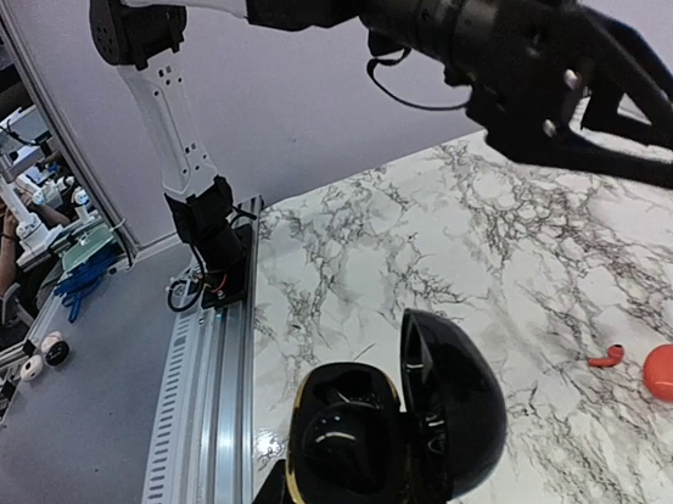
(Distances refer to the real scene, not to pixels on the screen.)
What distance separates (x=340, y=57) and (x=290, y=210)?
0.286 m

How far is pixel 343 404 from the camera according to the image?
76 mm

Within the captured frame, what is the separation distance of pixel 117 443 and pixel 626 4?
101.0 centimetres

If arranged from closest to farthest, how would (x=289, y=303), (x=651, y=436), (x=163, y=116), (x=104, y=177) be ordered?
(x=651, y=436), (x=163, y=116), (x=289, y=303), (x=104, y=177)

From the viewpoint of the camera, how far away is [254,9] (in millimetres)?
244

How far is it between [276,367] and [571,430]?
0.951ft

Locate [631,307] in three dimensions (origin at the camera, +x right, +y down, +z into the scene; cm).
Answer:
(27.2, 4.9, 31.9)

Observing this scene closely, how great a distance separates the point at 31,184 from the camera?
3.526ft

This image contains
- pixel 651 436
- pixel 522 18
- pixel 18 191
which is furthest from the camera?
pixel 18 191

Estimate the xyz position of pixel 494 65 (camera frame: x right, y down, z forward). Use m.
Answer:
(0.063, -0.076, 0.150)

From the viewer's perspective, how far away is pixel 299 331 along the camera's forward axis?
45.8 cm

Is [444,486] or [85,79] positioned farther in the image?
[85,79]

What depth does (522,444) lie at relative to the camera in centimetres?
26.8

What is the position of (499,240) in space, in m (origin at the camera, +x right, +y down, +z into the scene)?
(0.189, -0.014, 0.464)

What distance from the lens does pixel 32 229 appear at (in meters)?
1.113

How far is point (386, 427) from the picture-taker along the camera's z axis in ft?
0.252

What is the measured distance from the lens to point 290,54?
67.8cm

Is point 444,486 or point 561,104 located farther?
point 561,104

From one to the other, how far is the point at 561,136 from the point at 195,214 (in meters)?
0.467

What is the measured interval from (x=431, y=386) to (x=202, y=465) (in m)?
0.356

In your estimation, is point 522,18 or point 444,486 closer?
point 444,486

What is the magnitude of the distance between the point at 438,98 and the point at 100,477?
2.642 feet

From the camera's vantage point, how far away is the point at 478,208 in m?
0.531
